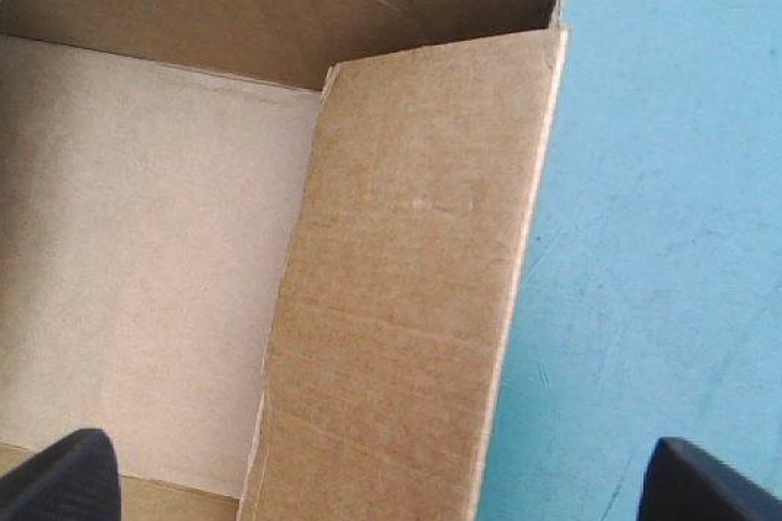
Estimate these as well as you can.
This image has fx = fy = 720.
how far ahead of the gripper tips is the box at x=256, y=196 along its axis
201 mm
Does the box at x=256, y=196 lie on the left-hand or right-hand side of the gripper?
Left
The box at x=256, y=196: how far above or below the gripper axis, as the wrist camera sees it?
3 mm up
